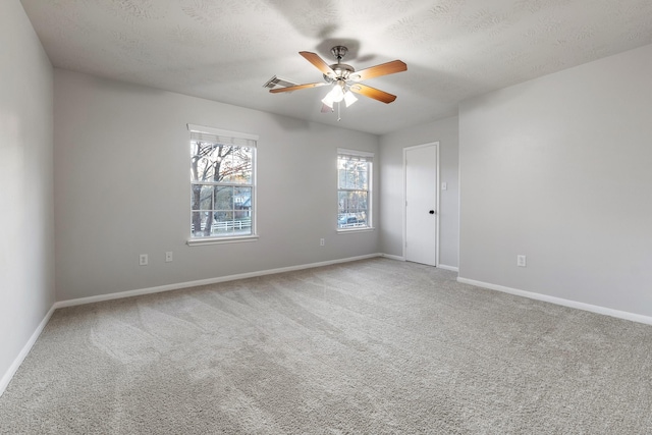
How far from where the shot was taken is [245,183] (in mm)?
4273

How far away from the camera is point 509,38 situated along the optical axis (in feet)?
8.17

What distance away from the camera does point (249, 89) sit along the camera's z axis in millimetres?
3559

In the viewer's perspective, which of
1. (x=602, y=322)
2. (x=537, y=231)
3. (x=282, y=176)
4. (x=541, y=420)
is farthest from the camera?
(x=282, y=176)

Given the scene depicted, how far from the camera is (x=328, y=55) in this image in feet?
9.07

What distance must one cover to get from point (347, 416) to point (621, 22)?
133 inches

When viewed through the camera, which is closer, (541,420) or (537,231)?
(541,420)

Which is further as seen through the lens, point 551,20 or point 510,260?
point 510,260

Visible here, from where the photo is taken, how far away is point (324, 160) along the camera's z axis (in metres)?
5.12

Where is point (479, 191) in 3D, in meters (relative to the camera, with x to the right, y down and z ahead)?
(1.97, -0.34, 3.84)

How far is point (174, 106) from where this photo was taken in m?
3.67

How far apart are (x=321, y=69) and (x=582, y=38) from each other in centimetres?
220

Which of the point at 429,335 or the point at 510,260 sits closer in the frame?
the point at 429,335

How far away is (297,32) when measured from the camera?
2.38m

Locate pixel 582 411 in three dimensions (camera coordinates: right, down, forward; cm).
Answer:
(133, 100, 155)

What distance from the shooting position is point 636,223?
2727mm

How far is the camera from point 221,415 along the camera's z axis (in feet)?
5.01

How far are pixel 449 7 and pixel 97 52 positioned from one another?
118 inches

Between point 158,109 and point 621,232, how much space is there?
5033 mm

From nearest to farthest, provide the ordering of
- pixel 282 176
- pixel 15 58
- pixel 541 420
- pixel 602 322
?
pixel 541 420, pixel 15 58, pixel 602 322, pixel 282 176

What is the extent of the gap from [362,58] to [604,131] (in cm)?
243

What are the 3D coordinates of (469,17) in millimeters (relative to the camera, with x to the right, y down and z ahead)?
(1065, -1486, 2227)

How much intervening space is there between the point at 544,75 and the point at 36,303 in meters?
5.26
